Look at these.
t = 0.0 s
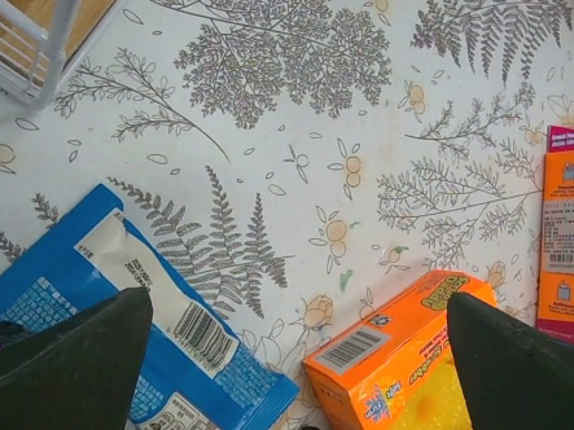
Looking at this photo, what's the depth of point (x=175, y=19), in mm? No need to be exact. 226mm
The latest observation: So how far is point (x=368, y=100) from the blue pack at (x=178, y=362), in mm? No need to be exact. 167mm
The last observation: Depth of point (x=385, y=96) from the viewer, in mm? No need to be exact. 283mm
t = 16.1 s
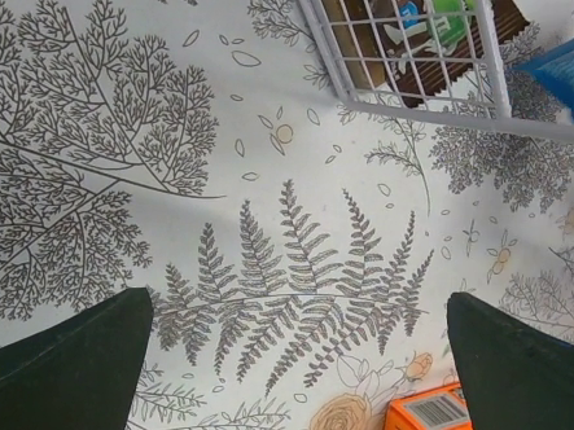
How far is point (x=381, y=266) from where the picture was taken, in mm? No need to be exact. 245mm
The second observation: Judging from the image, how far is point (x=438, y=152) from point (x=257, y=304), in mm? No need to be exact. 112mm
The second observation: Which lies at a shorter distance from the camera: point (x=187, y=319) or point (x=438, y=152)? point (x=187, y=319)
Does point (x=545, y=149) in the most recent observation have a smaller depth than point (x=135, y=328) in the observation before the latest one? no
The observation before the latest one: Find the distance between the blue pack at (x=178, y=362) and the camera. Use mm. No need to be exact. 210mm
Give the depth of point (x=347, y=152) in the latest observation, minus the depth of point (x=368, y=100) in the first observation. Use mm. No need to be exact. -59mm
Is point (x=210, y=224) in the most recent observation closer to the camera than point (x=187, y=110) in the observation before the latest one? yes
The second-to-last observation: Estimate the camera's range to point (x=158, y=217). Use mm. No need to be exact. 224mm
